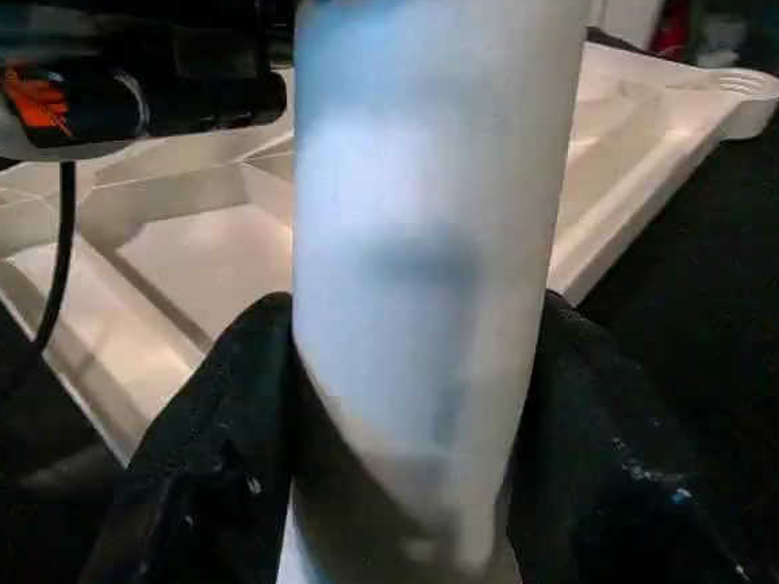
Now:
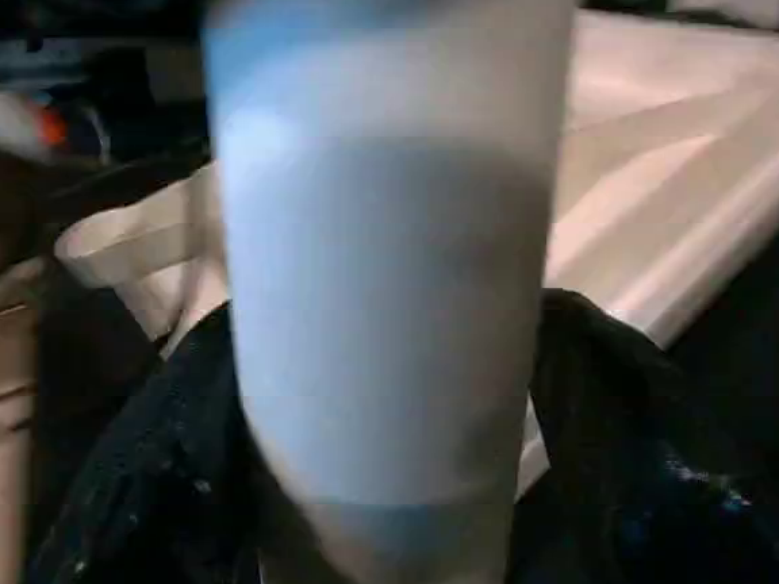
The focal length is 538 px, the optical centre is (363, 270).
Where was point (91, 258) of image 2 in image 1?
out of view
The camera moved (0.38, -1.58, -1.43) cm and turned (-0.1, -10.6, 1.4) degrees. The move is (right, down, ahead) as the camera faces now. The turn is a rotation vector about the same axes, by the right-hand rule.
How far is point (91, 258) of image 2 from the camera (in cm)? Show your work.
Match in image 1: out of view, so can't triangulate
Depth ≈ 40.6 cm
